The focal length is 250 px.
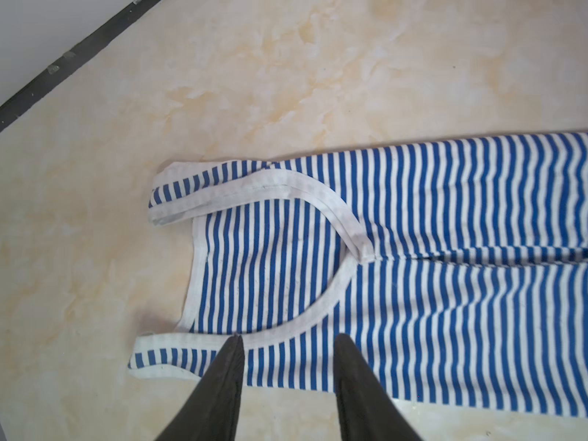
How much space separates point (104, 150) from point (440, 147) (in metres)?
0.316

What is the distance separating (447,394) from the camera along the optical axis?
208 millimetres

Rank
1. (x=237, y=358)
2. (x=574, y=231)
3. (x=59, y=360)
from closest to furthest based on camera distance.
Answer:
(x=237, y=358)
(x=574, y=231)
(x=59, y=360)

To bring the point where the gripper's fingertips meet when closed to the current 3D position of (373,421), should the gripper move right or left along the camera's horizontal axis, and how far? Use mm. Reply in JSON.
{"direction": "right", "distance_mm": 23}

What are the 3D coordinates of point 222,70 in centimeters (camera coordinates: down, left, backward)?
(-13.4, 6.9, -22.9)

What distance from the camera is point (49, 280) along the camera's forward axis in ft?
0.814

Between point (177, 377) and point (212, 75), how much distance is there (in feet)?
0.894

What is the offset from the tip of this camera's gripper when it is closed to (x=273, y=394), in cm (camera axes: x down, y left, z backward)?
(9.8, 1.5, -12.9)

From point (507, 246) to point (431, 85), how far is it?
0.137m

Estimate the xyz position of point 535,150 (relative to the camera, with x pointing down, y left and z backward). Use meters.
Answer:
(-0.052, -0.191, -0.202)

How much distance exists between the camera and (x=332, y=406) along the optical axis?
220mm

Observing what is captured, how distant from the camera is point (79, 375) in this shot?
24.5cm

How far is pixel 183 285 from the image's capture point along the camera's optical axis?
23.4 cm

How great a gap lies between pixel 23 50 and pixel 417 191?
1.385 feet

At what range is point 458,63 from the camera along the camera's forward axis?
20.8cm

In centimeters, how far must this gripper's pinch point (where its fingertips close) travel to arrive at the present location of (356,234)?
13.7

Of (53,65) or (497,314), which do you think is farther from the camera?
(53,65)

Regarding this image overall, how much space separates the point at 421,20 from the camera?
21.1 cm

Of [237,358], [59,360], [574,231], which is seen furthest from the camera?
[59,360]

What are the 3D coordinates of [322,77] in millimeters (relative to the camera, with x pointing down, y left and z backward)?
(-120, -25, -219)

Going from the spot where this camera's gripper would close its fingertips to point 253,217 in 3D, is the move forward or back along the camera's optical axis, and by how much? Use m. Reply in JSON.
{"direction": "forward", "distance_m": 0.128}

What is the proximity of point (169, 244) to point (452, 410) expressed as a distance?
0.278m

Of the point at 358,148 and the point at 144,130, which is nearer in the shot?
the point at 358,148

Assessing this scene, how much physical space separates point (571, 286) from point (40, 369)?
19.27 inches

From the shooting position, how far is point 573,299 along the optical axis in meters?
0.200

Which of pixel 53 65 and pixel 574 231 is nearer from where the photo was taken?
pixel 574 231

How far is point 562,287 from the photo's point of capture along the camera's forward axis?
0.657 ft
